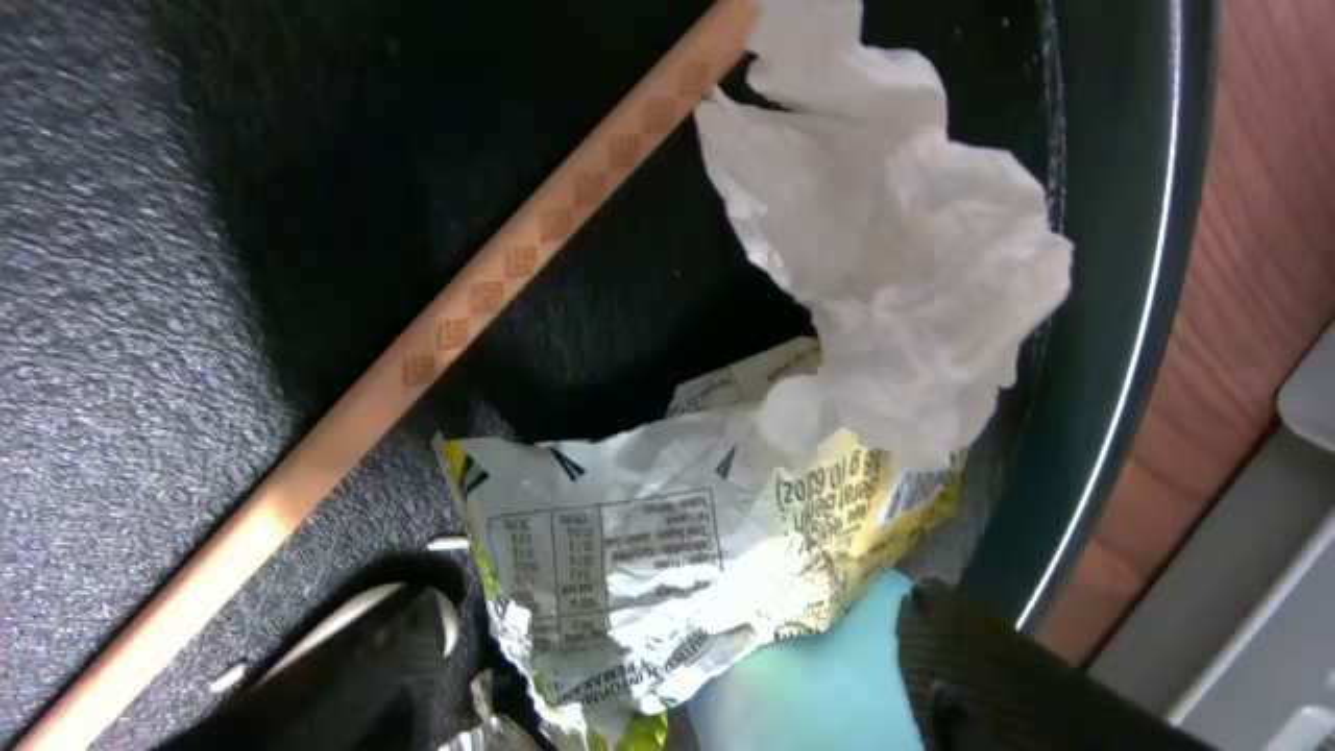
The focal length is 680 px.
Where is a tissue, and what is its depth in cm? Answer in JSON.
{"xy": [887, 217], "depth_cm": 8.5}
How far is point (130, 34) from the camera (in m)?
0.074
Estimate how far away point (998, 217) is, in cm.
8.0
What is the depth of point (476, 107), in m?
0.092
